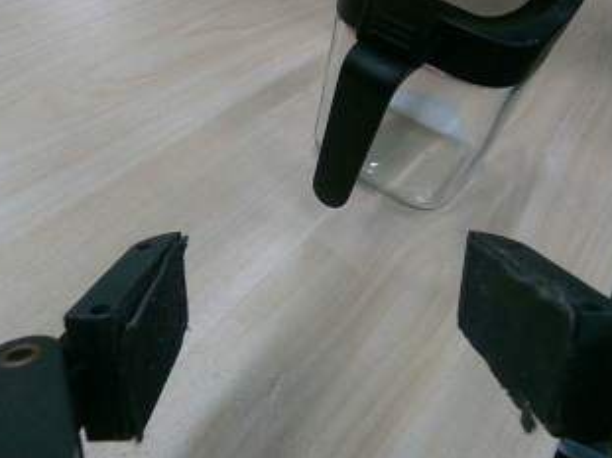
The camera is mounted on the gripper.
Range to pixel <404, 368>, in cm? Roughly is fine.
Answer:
About 15 centimeters.
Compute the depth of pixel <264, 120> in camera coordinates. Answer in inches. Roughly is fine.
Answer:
9 inches, roughly.
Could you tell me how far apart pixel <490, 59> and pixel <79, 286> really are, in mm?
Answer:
I'd say 157 millimeters.
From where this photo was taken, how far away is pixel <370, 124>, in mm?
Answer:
Pixel <370, 124> sits about 137 millimeters away.
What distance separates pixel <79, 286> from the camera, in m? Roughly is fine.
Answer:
Depth: 0.15 meters.
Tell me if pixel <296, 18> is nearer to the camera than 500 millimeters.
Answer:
Yes.
